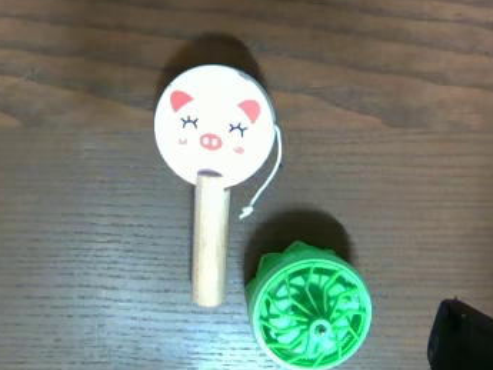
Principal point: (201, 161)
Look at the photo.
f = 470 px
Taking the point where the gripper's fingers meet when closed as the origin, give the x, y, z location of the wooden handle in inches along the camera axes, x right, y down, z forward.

(0.2, -0.8, 3.8)

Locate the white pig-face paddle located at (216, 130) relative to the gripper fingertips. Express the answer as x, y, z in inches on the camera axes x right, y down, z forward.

(0.3, -1.8, 3.6)

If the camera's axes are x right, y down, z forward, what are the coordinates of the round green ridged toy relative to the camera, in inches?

(1.7, 2.2, 7.5)

